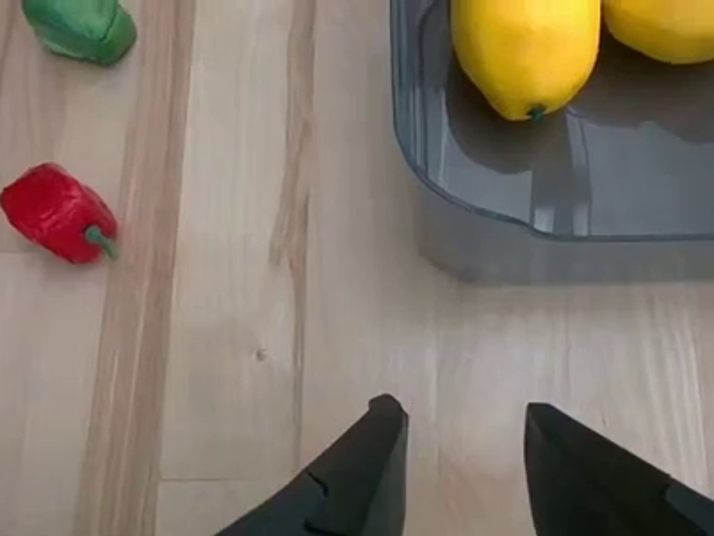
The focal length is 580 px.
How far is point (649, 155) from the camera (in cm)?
21.8
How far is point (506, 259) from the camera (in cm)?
17.9
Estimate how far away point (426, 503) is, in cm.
19.3
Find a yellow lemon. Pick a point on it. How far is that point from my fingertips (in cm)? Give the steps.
Where the fingertips would meet: at (474, 420), depth ≈ 10.9 cm
Yellow lemon: at (527, 41), depth ≈ 17.9 cm
Ahead = object depth - fingertip depth = 17.9 - 10.9 = 7.0 cm
Right of the fingertips ≈ 2.3 cm
Down from the fingertips ≈ -10.6 cm
Distance = sqrt(ahead^2 + right^2 + down^2) = sqrt(7.0^2 + 2.3^2 + (-10.6)^2) = 12.9 cm
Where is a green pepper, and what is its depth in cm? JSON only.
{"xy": [84, 27], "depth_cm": 20.7}
